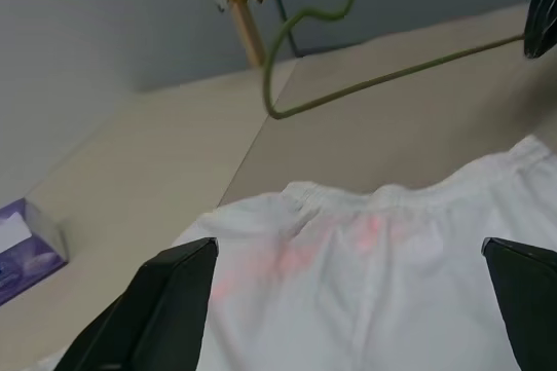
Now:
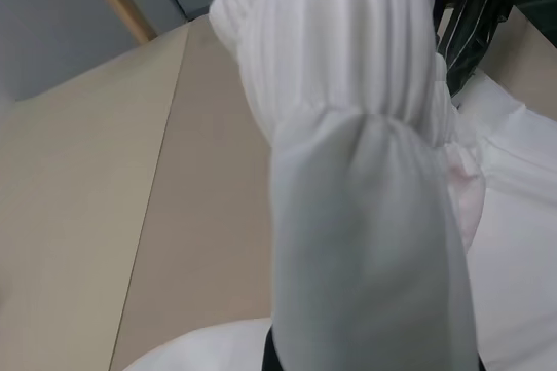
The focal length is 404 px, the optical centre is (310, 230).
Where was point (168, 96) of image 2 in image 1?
[262, 115]
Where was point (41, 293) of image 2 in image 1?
[111, 250]
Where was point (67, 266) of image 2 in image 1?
[138, 234]
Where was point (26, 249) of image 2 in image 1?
[109, 212]
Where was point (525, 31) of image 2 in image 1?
out of view
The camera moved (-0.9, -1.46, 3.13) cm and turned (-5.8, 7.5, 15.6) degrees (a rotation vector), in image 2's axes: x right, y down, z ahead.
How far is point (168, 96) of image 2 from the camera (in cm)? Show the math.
Same point in image 1: (262, 115)
Lens distortion: small
Corrected for the turn = (262, 115) rotated by (5.8, -7.5, -15.6) degrees = (168, 92)
Parallax in y = 92 - 96 = -4 px, too small to triangulate
Depth by eye ≈ 50.0 cm
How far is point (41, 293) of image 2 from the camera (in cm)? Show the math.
Same point in image 1: (111, 250)
Lens distortion: small
Corrected for the turn = (111, 250) rotated by (5.8, -7.5, -15.6) degrees = (51, 273)
Parallax in y = 273 - 293 = -20 px
Pixels from centre = 273 - 230 = 43 px
Depth = (focal length × move down - pixels from centre × move ahead) / parallax = (404 × (-1.46) - 43 × 3.13) / (-20) = (-589.84 - 134.59) / (-20) = -724.43 / (-20) = 36.2 cm
